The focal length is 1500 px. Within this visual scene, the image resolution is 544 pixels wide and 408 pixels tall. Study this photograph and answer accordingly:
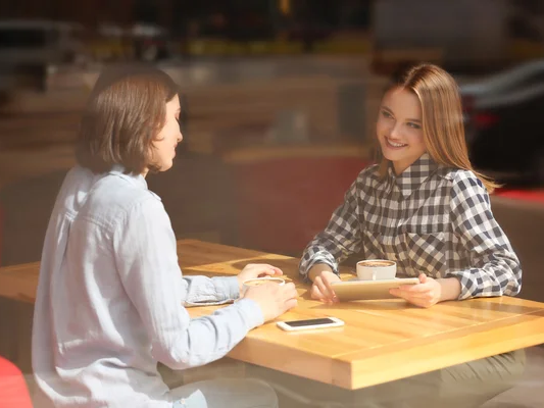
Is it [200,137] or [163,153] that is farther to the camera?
[200,137]

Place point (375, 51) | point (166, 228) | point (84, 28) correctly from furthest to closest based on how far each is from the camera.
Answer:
point (375, 51) → point (84, 28) → point (166, 228)

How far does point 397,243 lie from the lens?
4.48m

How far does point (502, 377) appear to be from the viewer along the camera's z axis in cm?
433

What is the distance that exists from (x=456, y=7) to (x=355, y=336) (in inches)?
71.9

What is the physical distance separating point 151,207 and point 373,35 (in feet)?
5.85

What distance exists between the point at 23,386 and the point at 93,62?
2.81 ft

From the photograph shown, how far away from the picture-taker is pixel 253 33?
4.44 metres

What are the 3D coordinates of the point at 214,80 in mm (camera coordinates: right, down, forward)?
(-169, -366, 4431)

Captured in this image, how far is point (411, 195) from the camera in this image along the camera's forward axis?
447 centimetres

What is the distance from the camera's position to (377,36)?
4870mm

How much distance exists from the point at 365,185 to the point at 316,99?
42cm

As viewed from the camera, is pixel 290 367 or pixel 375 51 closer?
pixel 290 367

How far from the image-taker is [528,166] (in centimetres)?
515

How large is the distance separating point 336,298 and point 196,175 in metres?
0.88

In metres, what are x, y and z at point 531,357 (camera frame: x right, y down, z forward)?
(0.74, 0.44, 4.30)

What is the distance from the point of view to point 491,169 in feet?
16.3

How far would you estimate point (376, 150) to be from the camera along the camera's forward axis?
4788mm

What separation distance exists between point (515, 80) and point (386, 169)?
2.03ft

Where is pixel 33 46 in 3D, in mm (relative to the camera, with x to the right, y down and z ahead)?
(-609, -402, 3826)

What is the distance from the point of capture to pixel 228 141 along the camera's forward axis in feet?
15.5

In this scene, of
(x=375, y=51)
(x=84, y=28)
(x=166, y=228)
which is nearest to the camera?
(x=166, y=228)

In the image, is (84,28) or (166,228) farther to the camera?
(84,28)
